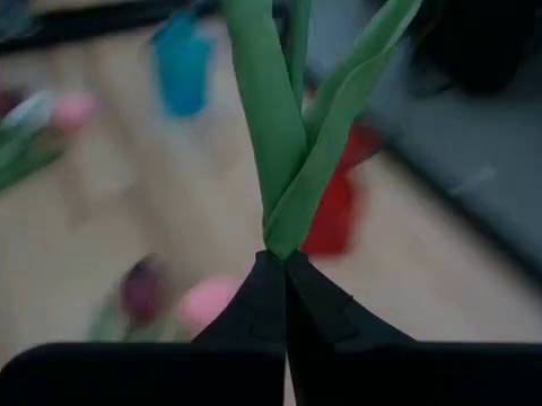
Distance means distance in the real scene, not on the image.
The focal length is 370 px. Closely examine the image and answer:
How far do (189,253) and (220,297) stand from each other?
0.061 metres

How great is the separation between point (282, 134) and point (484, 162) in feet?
6.481

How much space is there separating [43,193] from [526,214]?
71.85 inches

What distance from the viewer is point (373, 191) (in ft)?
1.261

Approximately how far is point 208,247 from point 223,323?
0.845ft

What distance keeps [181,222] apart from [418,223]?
0.226 metres

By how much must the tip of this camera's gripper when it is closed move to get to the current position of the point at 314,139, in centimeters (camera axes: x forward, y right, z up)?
(0.5, 1.0, 3.9)

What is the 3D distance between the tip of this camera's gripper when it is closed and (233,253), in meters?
0.211

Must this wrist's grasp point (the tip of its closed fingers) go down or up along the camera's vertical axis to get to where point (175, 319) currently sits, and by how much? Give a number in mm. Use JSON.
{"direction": "down", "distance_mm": 69}

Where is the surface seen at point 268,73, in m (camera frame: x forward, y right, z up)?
(0.111, -0.001, 0.039)

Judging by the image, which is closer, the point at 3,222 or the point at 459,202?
the point at 3,222

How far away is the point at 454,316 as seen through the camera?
0.995 ft

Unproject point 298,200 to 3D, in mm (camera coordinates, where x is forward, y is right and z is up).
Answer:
(109, 8, 1)

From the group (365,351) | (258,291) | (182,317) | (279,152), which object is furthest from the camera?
(182,317)

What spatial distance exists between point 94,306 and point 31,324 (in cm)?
4.5

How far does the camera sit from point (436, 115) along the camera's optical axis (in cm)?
200.6

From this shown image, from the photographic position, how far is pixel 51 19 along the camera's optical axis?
512 mm

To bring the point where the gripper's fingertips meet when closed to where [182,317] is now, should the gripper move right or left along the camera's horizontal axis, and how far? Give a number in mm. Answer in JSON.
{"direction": "left", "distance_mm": 70}

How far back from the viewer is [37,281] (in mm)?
277

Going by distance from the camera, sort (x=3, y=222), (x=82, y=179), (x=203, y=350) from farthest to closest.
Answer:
1. (x=82, y=179)
2. (x=3, y=222)
3. (x=203, y=350)

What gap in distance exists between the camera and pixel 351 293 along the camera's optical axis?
12.01 inches

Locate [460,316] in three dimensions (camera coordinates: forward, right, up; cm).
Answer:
(30.4, 15.3, -9.2)

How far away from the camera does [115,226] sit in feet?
1.048

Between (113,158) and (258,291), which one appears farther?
(113,158)

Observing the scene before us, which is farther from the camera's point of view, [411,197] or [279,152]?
[411,197]

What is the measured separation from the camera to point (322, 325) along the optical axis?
0.065 m

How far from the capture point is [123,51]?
508mm
